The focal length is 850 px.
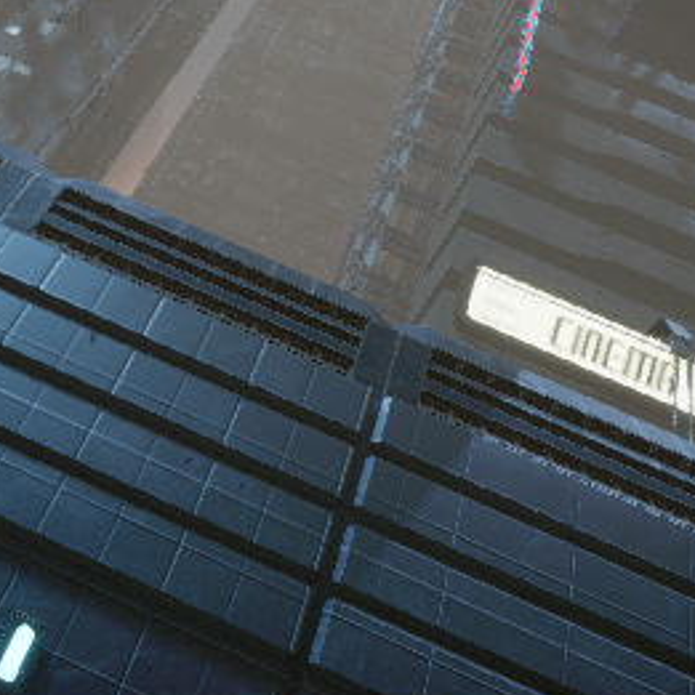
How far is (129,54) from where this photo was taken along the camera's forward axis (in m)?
36.1

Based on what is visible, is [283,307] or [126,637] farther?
[283,307]

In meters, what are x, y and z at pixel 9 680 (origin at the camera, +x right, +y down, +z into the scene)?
(-3.42, 3.28, 8.73)

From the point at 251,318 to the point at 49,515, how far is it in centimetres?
413

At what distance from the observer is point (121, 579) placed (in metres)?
9.43

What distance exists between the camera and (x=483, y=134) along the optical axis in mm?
33785

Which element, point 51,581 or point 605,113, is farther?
point 605,113

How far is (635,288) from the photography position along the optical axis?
3301 cm

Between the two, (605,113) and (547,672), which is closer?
(547,672)

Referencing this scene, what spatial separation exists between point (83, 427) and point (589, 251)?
2534cm

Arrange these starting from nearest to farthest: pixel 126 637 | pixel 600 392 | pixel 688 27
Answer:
pixel 126 637
pixel 600 392
pixel 688 27

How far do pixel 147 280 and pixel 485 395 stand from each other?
17.0 feet

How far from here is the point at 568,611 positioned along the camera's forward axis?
11095 mm

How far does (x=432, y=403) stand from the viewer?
12825 millimetres

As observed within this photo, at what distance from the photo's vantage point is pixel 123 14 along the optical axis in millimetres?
34957

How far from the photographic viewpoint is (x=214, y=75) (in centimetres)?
7538

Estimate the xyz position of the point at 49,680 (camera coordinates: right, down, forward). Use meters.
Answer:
(-3.06, 3.31, 8.88)

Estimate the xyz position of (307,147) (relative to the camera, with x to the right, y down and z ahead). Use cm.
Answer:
(-350, -1689, 6978)

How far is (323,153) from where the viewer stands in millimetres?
70021

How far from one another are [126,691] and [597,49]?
37.7 meters

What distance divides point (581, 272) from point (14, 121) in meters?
21.9

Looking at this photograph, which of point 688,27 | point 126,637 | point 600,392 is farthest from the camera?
point 688,27

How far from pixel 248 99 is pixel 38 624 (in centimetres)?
6652
